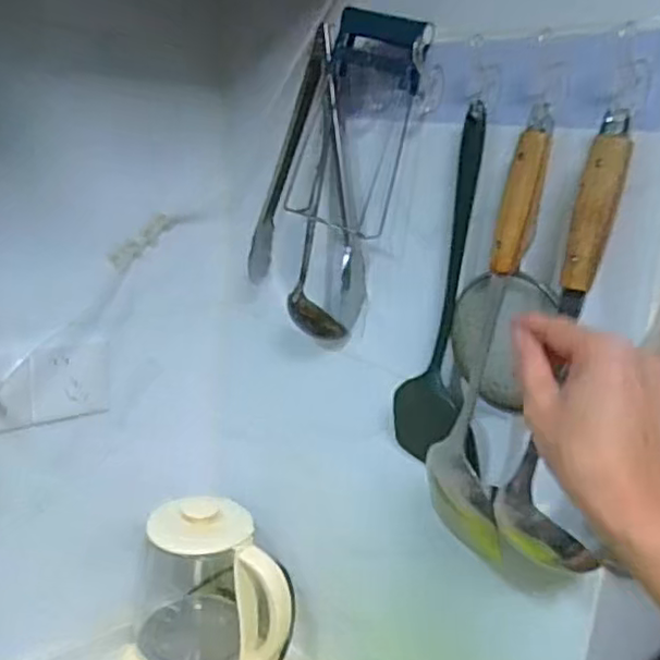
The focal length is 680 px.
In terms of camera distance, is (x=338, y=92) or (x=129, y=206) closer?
(x=338, y=92)

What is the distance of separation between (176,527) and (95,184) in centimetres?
37.7

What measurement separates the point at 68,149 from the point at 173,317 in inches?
9.06

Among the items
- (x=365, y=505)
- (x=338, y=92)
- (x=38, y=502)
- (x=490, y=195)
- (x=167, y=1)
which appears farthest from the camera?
(x=365, y=505)

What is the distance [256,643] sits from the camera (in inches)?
31.01

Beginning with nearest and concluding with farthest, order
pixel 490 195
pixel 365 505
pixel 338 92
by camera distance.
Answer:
pixel 490 195
pixel 338 92
pixel 365 505

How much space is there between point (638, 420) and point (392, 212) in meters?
0.369

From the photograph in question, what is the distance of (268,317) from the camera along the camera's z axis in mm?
869

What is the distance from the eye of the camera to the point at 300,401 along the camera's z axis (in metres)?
0.900

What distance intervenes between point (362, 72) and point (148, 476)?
21.32 inches

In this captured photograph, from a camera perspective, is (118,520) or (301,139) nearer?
(301,139)

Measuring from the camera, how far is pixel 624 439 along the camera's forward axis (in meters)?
0.304

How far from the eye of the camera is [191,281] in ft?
2.707

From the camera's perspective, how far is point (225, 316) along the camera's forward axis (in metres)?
0.860

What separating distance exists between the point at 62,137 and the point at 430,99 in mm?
360

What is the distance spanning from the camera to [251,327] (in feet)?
2.856

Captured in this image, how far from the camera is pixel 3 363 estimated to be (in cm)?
68.0

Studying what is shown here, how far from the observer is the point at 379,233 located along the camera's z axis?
64.3 centimetres

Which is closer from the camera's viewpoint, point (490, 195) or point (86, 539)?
point (490, 195)

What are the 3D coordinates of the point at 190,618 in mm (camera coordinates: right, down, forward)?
(-168, 346, 822)

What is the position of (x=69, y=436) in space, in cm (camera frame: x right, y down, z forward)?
(-29.9, 12.2, 78.5)

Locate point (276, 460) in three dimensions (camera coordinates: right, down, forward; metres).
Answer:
(-0.071, 0.172, 0.906)

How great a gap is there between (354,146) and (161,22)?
25.8cm
